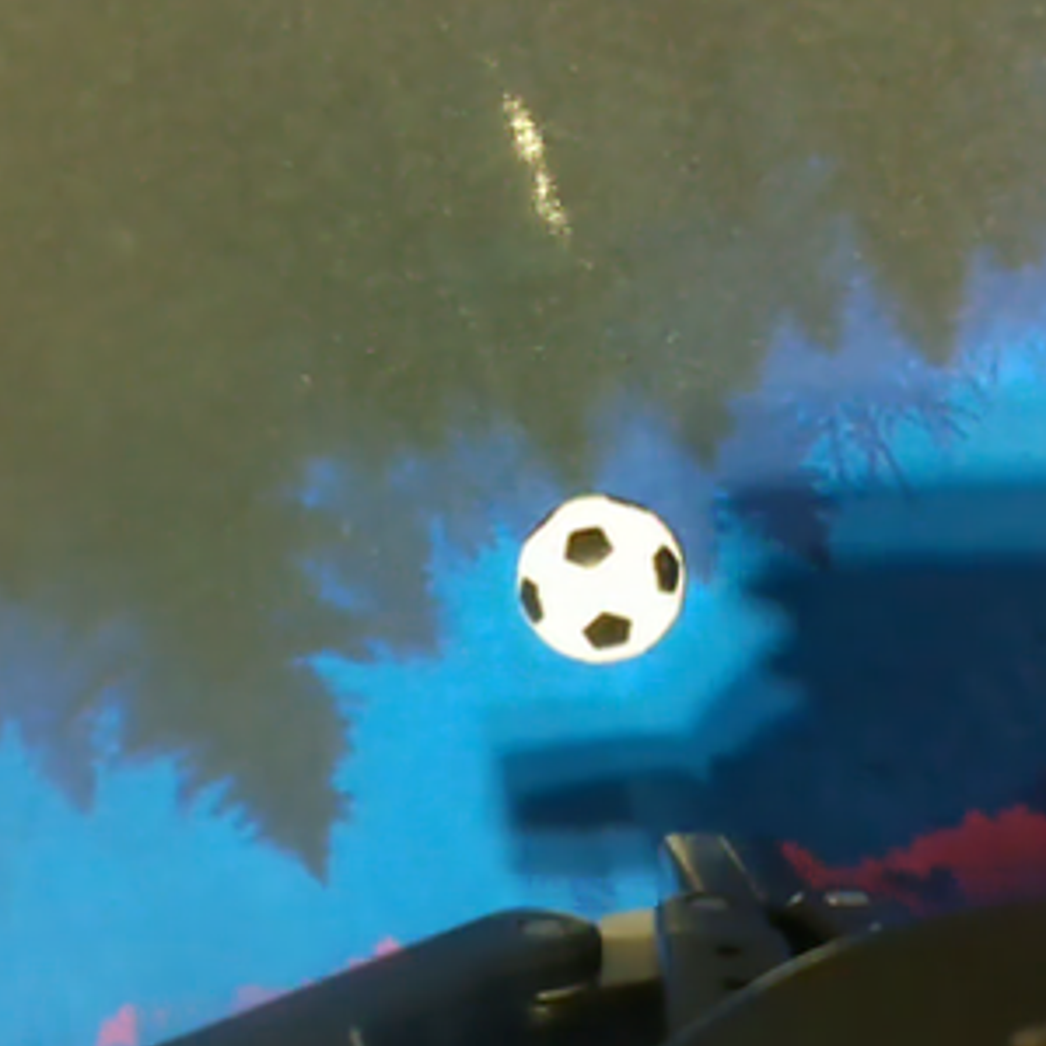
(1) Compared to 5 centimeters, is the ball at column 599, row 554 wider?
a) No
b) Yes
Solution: a
